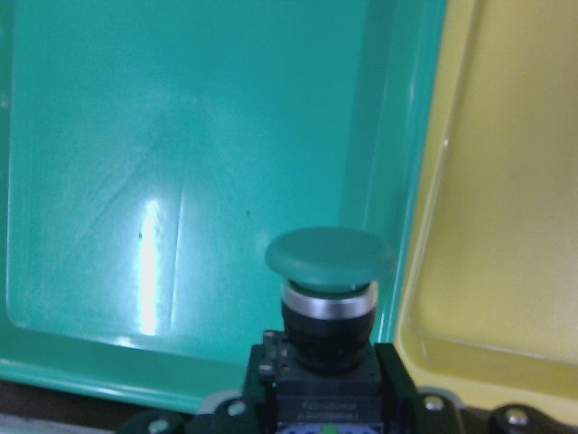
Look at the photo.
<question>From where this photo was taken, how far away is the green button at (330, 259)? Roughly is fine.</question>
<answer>about 13 cm</answer>
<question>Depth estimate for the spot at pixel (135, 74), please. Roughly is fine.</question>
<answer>about 23 cm</answer>
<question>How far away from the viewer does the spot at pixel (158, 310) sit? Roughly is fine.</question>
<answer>about 25 cm</answer>
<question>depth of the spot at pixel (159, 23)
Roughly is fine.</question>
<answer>about 23 cm</answer>
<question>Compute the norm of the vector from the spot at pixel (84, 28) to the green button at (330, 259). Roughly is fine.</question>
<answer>about 20 cm</answer>
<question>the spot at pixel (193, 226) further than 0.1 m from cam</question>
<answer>yes</answer>
